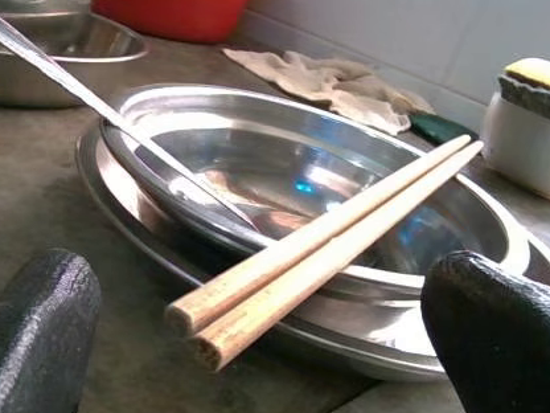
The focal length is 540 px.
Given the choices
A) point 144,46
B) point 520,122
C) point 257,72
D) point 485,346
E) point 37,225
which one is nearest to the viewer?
point 485,346

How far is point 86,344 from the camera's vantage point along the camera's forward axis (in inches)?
3.27

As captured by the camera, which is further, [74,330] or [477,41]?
[477,41]

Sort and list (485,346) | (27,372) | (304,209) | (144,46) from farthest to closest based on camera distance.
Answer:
(144,46) → (304,209) → (485,346) → (27,372)

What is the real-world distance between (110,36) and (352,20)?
382mm

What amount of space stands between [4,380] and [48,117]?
0.793ft

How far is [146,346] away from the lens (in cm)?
14.5

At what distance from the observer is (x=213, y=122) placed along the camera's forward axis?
232 millimetres

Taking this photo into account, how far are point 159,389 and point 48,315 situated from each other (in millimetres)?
70

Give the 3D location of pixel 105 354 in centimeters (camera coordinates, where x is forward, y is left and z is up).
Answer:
(13.7, 4.5, -3.9)

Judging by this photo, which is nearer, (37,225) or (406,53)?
(37,225)

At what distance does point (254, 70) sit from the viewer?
54.0 cm

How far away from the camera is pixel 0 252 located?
0.524ft

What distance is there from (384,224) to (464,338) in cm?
6.2

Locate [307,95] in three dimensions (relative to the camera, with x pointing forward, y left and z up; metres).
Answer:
(0.495, -0.029, 0.100)

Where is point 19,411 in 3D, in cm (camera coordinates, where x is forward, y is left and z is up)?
(5.7, 2.9, -2.3)

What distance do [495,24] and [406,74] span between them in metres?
0.098

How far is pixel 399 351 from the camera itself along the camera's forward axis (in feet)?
0.440

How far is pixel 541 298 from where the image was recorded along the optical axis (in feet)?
0.262

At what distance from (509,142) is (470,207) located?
246 mm

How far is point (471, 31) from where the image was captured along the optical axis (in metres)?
0.565

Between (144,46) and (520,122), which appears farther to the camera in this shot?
(520,122)

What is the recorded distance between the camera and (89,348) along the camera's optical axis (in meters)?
0.084
